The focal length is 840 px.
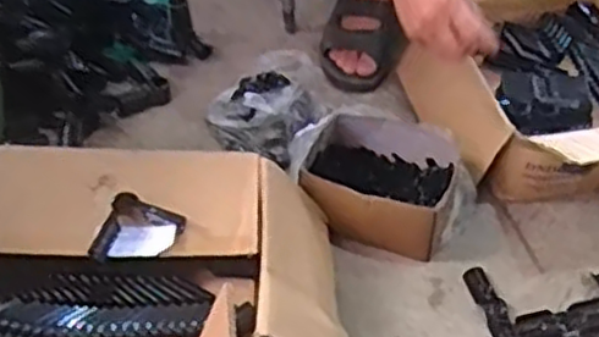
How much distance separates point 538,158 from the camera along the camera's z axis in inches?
43.82

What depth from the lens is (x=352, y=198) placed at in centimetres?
107.3

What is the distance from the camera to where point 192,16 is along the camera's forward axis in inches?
55.23

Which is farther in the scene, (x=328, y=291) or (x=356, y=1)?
(x=356, y=1)

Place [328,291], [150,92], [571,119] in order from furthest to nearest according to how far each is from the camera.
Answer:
[150,92] → [571,119] → [328,291]

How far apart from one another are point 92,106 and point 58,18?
188 millimetres

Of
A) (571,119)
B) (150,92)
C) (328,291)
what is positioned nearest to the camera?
(328,291)

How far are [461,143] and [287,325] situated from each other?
1.381ft

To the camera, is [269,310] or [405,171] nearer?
[269,310]

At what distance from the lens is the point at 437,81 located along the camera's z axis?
4.126ft

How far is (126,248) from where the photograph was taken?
0.99 metres

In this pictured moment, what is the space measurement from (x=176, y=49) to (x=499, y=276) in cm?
62.8

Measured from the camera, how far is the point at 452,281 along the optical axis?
1.08 metres

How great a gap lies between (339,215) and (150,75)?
0.41 meters

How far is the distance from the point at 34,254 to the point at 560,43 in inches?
32.68

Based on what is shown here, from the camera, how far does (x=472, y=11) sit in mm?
964

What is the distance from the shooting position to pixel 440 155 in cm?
116.2

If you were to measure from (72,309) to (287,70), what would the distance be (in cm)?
52.7

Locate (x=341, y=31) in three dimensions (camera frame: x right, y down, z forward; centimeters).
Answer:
(7.2, -22.3, 140.0)

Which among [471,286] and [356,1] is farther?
[356,1]

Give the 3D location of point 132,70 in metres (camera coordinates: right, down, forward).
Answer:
(-0.245, -0.144, 1.313)

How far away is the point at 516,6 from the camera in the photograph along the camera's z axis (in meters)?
1.34

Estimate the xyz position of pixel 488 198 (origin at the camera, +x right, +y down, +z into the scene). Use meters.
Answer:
(0.272, 0.043, 1.191)
